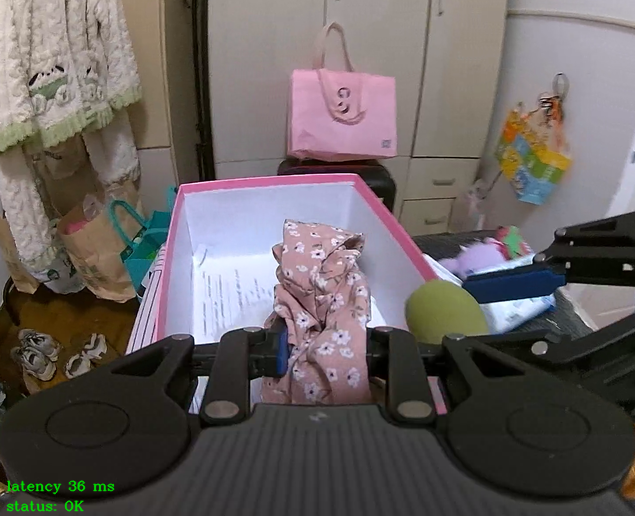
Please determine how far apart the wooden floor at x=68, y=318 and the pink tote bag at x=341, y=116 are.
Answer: About 127.0 centimetres.
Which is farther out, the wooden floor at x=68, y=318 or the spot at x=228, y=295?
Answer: The wooden floor at x=68, y=318 is more distant.
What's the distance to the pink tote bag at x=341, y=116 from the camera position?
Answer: About 88.9 centimetres.
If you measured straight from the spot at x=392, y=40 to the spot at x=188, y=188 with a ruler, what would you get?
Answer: I get 89.8 centimetres.
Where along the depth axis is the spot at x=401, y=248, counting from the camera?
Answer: It's 29.3 centimetres away.
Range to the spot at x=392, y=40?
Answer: Looks like 86.7 centimetres.
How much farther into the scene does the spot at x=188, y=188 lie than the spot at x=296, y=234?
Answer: 19.4 centimetres farther.
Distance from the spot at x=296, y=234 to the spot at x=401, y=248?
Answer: Close to 17.2 centimetres.
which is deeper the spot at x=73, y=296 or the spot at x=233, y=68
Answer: The farther one is the spot at x=73, y=296.
